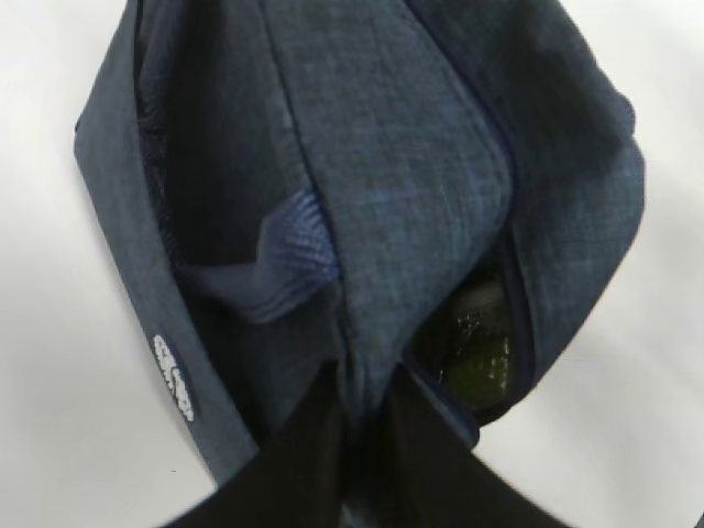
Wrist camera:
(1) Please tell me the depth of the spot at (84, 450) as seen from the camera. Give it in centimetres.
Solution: 26.4 centimetres
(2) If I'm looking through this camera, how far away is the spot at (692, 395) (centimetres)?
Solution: 33.3 centimetres
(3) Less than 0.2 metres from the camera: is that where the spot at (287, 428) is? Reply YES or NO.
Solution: YES
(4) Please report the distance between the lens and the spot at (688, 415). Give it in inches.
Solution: 12.9 inches
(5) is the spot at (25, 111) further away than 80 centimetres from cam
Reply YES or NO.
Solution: NO
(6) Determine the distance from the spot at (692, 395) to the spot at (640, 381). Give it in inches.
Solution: 1.3 inches
